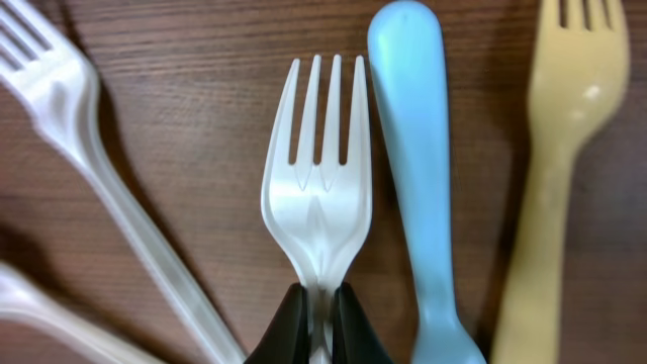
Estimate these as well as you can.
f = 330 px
[request] Tell me the gap between the fingertips and the yellow plastic fork. Measure in inches.
[reply] 3.9 inches
